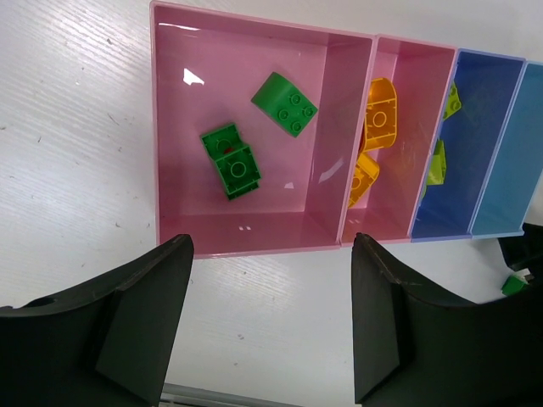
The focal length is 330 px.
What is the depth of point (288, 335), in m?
0.406
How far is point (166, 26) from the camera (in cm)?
24.9
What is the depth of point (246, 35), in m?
0.266
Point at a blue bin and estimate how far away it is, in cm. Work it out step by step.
Location: (487, 78)
Opposite edges: (444, 239), (493, 54)
Apparent size = sqrt((493 - 444)^2 + (239 - 54)^2) = 191 px
Actual size ≈ 16.5 cm
Depth = focal length * actual size / apparent size = 330 * 16.5 / 191 = 28.5 cm
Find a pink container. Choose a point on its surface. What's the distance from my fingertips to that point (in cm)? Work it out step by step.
Where the fingertips would meet: at (257, 244), depth ≈ 14.9 cm
Pink container: at (214, 57), depth ≈ 26.7 cm
Ahead = object depth - fingertip depth = 26.7 - 14.9 = 11.8 cm
Right of the fingertips ≈ -4.0 cm
Down from the fingertips ≈ -13.7 cm
Distance = sqrt(ahead^2 + right^2 + down^2) = sqrt(11.8^2 + (-4.0)^2 + (-13.7)^2) = 18.5 cm
